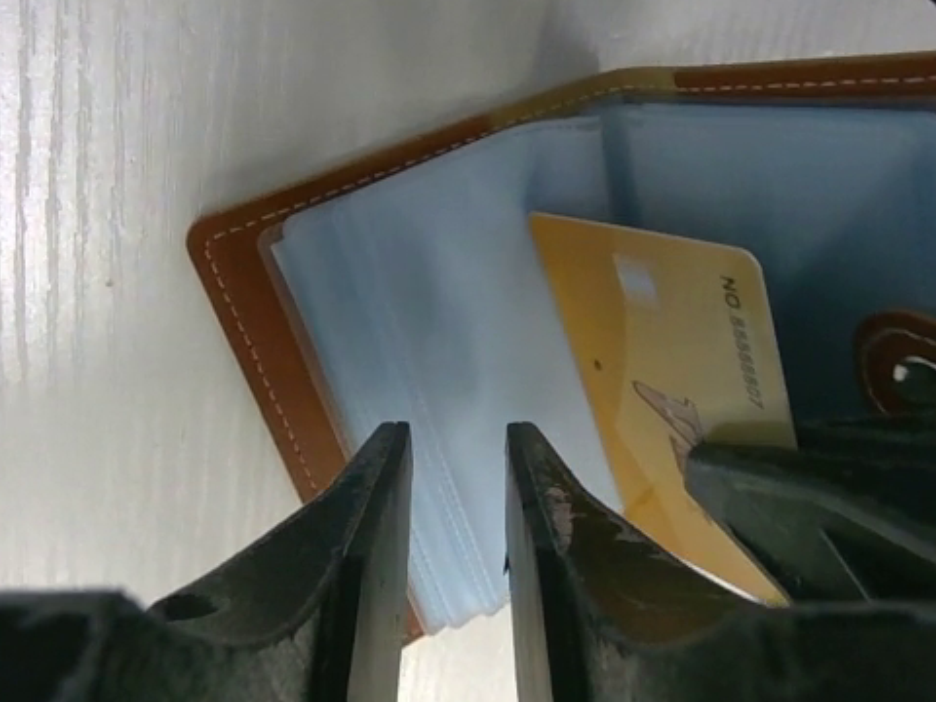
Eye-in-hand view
Interpolating halfway from the wallet seen at x=864, y=166 toward the orange-tan credit card seen at x=663, y=303, is the new point to the right or left of where you started? Format: JSON

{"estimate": "left"}

To look directly at the orange-tan credit card seen at x=663, y=303, should a person sharing the camera's viewpoint turn right or left? Format: JSON

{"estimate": "right"}

To slip past the wallet seen at x=864, y=166 without contact, should the gripper travel along the left or right part of the frame? Format: JSON

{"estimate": "left"}

